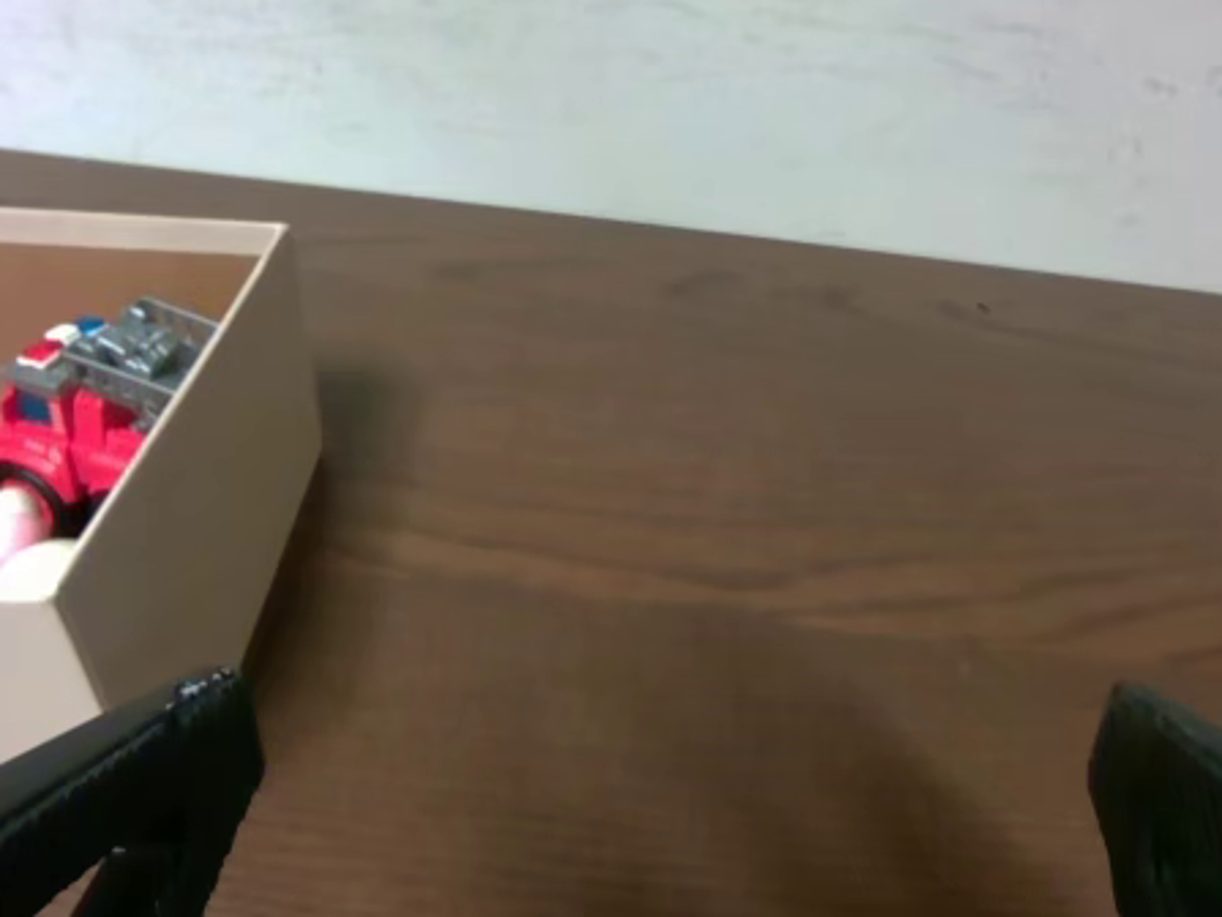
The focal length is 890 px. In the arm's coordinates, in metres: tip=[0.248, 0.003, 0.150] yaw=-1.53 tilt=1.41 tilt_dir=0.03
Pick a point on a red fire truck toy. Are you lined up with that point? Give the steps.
Red fire truck toy: pixel (99, 375)
Spot straight below the gripper: below the image
Gap right in the image ≈ -0.177 m
Gap up in the image ≈ 0.180 m
Image right, in the arm's axes = (cos(yaw), sin(yaw)) = (cos(-1.53), sin(-1.53)) = (0.041, -0.999)
Image up, in the arm's axes = (-sin(yaw), cos(yaw)) = (0.999, 0.041)
Move = gap right * image right + gap up * image up = -0.177 * (0.041, -0.999) + 0.180 * (0.999, 0.041) = (0.173, 0.184) m
Target = tip + move = (0.248, 0.003) + (0.173, 0.184) = (0.421, 0.187) m
Length of the move = sqrt(0.173^2 + 0.184^2) = 0.253 m
Lined up (within 0.02 m)? 0.253 >= 0.02, so no
